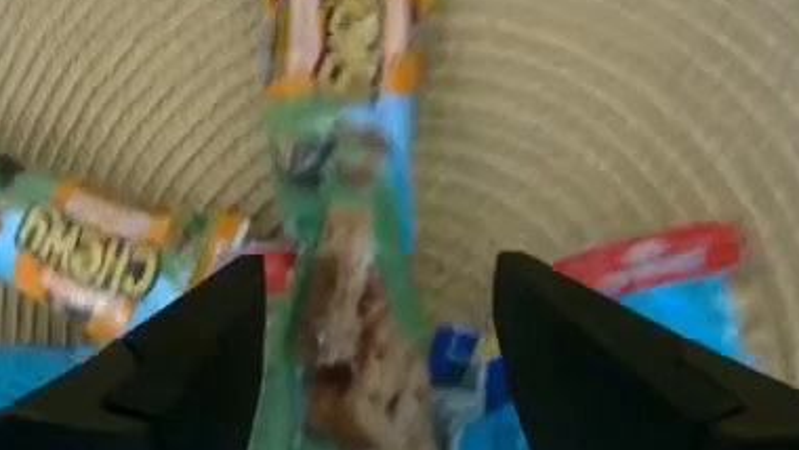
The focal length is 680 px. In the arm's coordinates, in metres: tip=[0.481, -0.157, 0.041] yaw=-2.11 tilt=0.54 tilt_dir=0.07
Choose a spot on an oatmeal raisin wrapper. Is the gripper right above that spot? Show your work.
Oatmeal raisin wrapper: pixel (99, 257)
Spot straight below the gripper: (400, 283)
Error right in the picture ≈ -0.069 m
Error up in the picture ≈ 0.003 m
Picture right, in the arm's axes = (cos(yaw), sin(yaw)) = (cos(-2.11), sin(-2.11)) = (-0.513, -0.858)
Picture up, in the arm's axes = (-sin(yaw), cos(yaw)) = (0.858, -0.513)
Move = error right · picture right + error up · picture up = -0.069 · (-0.513, -0.858) + 0.003 · (0.858, -0.513) = (0.038, 0.058) m
Target = tip + move = (0.481, -0.157) + (0.038, 0.058) = (0.519, -0.099) m
Length of the move = √(0.038² + 0.058²) = 0.069 m
Lined up (within 0.02 m)? 0.069 ≥ 0.02, so no
